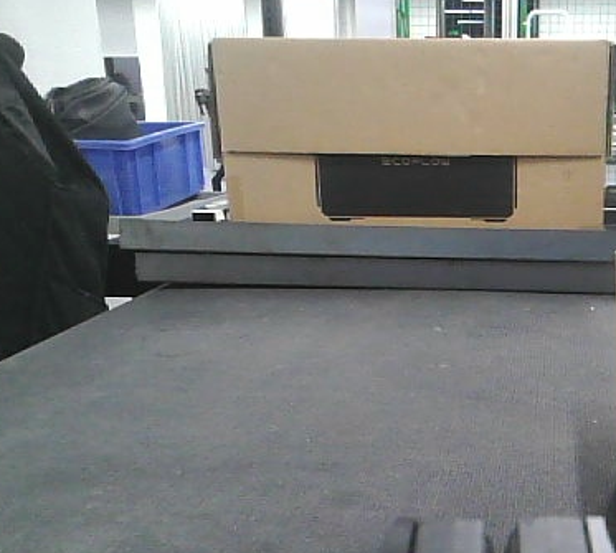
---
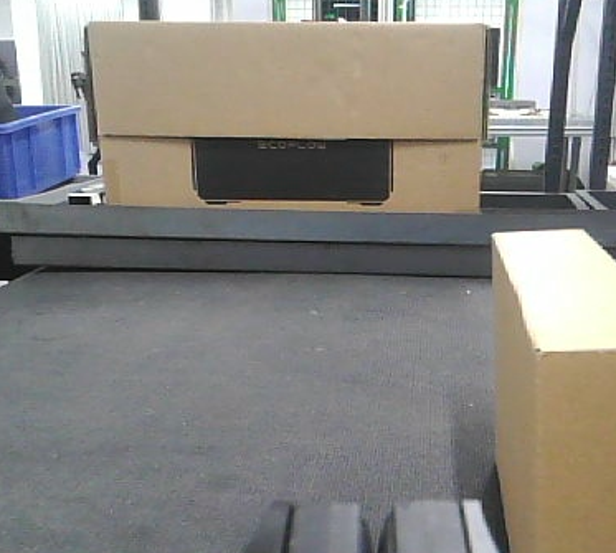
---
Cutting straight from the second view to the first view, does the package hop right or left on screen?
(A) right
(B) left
(A)
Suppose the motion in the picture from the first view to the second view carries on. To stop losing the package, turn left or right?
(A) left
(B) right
(A)
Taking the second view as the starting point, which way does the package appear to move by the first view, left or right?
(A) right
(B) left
(A)
